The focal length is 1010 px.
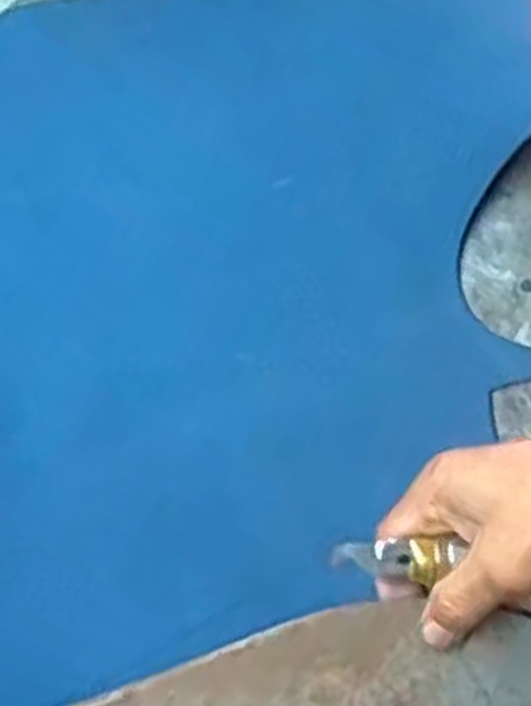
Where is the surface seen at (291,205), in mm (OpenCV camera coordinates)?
(16, -88, 599)

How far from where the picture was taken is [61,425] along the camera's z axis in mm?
584

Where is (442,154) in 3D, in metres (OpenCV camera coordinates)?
(0.104, -0.117, 0.585)

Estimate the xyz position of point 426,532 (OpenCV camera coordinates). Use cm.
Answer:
(6.9, 7.7, 43.5)

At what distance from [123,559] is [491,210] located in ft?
0.929

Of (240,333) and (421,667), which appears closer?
(421,667)

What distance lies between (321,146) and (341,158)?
0.016 meters

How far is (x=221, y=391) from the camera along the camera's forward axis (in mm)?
574

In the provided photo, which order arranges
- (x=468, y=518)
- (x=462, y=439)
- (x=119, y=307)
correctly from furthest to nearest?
(x=119, y=307) > (x=462, y=439) > (x=468, y=518)

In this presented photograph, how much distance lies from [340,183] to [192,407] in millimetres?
157

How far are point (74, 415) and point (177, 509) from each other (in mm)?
84

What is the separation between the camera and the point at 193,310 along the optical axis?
0.593m

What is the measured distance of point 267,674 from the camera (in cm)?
45.7

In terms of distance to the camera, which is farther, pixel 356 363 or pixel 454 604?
pixel 356 363

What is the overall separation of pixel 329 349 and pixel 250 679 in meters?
0.190

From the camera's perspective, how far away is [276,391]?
1.864 ft

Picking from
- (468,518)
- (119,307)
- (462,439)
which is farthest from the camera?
(119,307)

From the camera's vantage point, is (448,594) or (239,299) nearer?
(448,594)

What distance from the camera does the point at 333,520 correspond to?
1.760 feet

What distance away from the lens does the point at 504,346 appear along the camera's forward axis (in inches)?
21.62

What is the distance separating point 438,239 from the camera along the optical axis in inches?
22.69

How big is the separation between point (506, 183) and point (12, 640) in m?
0.368

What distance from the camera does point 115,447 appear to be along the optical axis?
0.575 metres
